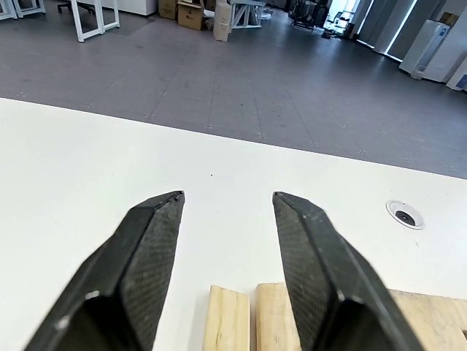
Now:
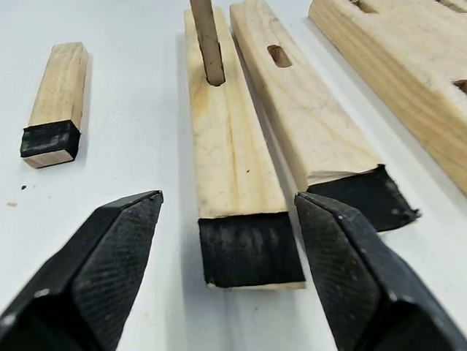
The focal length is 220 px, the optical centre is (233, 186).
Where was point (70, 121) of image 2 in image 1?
out of view
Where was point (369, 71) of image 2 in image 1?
out of view
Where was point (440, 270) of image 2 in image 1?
out of view
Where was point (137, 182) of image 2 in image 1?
out of view
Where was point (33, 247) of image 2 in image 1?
out of view
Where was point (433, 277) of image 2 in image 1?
out of view
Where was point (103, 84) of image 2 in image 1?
out of view
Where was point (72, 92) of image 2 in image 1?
out of view
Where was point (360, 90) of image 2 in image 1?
out of view
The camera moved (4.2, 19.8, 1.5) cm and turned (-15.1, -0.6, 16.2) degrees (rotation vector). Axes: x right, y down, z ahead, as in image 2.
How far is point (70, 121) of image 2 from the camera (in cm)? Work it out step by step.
Match in image 1: out of view, so can't triangulate
Depth ~ 13.5 cm
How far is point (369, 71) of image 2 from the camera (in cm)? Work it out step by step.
Match in image 1: out of view, so can't triangulate
Depth ~ 16.8 cm
